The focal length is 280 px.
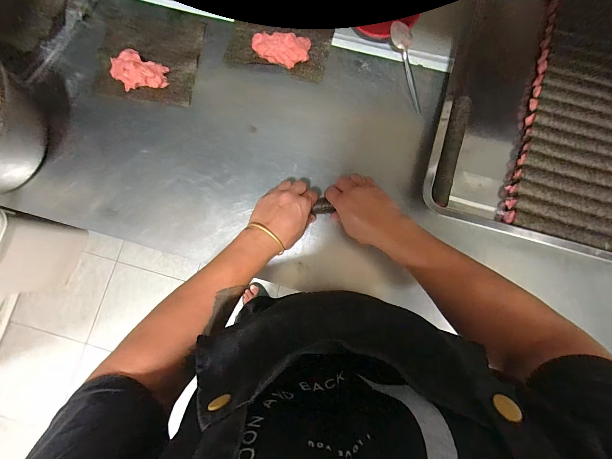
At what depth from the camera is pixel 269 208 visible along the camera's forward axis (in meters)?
0.414

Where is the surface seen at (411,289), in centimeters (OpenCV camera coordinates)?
(18.6, 10.6, 48.8)

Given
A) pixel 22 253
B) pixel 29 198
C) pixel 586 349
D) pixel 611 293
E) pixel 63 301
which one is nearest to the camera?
pixel 586 349

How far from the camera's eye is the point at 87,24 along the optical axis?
22.31 inches

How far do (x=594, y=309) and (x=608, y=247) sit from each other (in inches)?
4.67

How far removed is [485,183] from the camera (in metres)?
0.501

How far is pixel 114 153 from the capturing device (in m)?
0.549

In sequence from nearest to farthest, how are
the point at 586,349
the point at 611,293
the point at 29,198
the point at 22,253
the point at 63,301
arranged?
the point at 586,349 → the point at 611,293 → the point at 29,198 → the point at 22,253 → the point at 63,301

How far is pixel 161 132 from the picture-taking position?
55.2cm

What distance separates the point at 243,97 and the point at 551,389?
599 mm

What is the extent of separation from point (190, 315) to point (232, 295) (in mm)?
55

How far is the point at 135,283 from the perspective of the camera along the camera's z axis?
1302 mm

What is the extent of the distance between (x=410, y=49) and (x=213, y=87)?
398 millimetres

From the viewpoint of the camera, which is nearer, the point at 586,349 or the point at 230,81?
the point at 586,349

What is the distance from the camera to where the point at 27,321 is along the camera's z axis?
127.7cm

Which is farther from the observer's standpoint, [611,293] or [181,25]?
[181,25]

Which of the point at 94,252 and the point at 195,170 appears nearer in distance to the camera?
the point at 195,170

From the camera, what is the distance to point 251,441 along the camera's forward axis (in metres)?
0.166

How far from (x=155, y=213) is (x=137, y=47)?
34.6 cm

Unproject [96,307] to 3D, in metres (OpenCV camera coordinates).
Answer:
(-1.008, 0.377, 1.330)

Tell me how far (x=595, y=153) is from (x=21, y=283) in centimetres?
194.3

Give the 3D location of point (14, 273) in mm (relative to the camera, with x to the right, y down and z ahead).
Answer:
(-1257, 190, 1192)

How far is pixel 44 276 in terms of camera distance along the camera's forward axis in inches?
49.56
